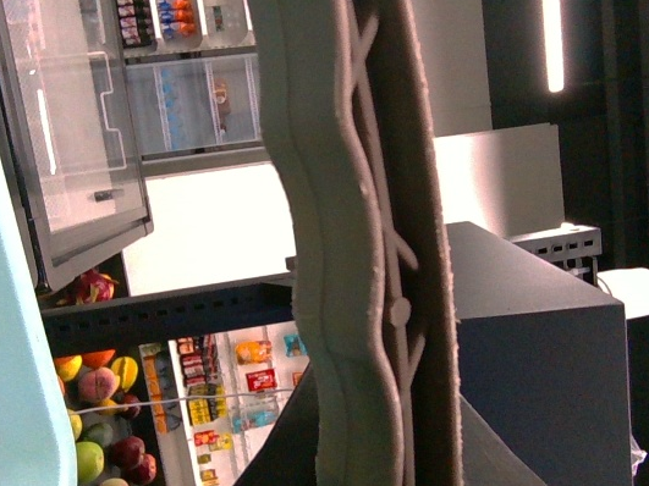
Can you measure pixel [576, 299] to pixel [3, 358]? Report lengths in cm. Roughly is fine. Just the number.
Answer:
31
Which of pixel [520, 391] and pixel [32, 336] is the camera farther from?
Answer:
pixel [520, 391]
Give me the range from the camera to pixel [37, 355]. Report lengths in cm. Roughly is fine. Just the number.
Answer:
21
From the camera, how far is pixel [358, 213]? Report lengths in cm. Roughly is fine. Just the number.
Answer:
6
